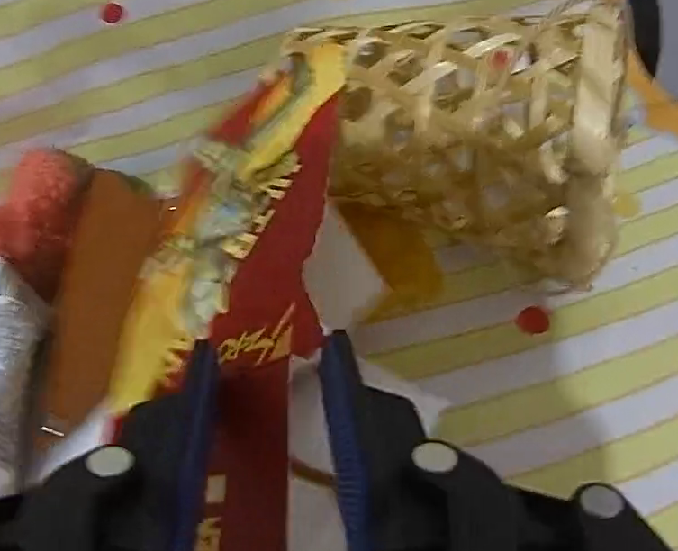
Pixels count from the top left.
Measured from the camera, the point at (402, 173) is 177 mm away.
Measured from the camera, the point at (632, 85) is 254 mm away.
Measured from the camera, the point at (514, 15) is 240 mm away.
